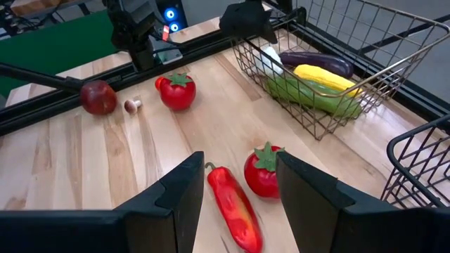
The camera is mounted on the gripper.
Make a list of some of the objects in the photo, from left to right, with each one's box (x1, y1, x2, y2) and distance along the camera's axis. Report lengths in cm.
1. dark red apple: [80, 80, 117, 115]; 44.7 cm
2. small mushroom: [124, 100, 142, 115]; 45.9 cm
3. red tomato: [160, 73, 196, 110]; 41.4 cm
4. red chili pepper: [205, 162, 263, 253]; 28.3 cm
5. red tomato: [244, 142, 284, 198]; 27.4 cm
6. green cucumber: [266, 77, 361, 117]; 39.4 cm
7. purple eggplant: [279, 52, 353, 79]; 41.7 cm
8. yellow corn: [294, 65, 359, 96]; 40.5 cm
9. wire basket: [381, 115, 450, 208]; 31.8 cm

